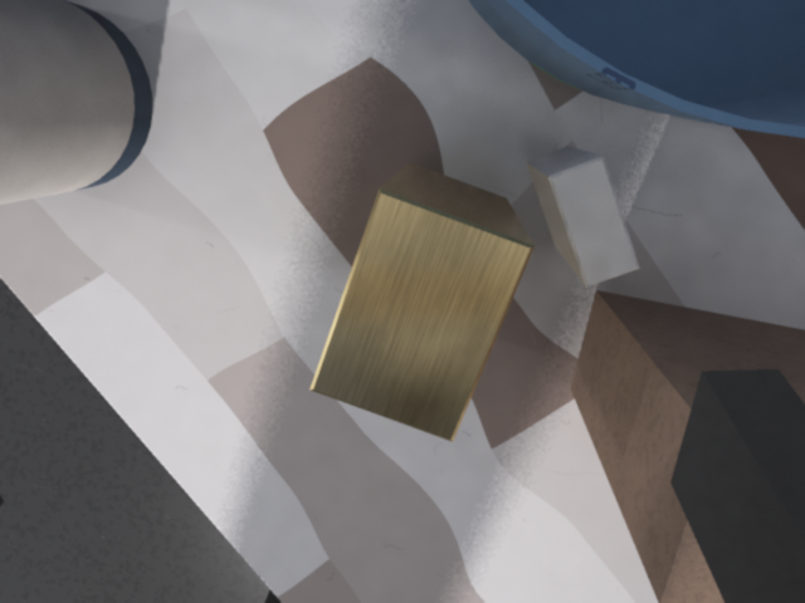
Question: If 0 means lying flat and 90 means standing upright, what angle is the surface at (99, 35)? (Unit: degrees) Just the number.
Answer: 90

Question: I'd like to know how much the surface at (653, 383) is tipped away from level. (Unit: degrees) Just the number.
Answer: 90

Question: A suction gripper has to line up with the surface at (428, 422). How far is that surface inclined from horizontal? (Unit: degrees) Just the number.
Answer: 1

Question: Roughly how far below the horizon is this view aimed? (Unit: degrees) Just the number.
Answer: 75

